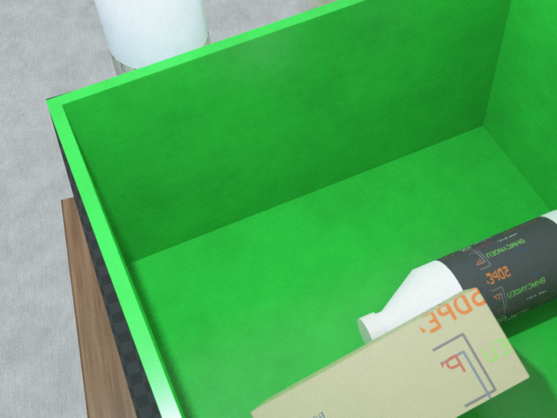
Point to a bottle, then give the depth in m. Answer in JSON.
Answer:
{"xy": [487, 265], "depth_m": 0.647}

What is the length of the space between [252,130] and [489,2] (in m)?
0.23

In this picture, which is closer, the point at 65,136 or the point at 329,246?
the point at 65,136

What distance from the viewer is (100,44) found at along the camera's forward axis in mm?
2042

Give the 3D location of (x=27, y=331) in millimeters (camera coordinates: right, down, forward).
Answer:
(-491, 240, 1581)

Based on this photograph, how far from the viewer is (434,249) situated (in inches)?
29.10

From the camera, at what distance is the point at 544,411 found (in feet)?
2.12

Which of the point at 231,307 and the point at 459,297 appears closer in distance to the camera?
the point at 459,297

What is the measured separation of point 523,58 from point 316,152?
19.8cm

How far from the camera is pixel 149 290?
0.73m

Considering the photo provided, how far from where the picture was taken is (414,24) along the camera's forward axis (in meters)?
0.66

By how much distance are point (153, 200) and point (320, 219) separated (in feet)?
0.54

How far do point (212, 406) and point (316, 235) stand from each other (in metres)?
0.19

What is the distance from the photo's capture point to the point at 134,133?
0.62 m

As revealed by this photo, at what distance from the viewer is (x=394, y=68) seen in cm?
69.3

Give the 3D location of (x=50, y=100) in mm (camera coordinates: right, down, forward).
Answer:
(-162, -77, 574)

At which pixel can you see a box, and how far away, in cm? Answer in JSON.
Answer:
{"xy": [411, 369], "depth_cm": 53.7}

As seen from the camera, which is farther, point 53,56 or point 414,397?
point 53,56

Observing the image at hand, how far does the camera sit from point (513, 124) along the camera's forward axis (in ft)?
2.50
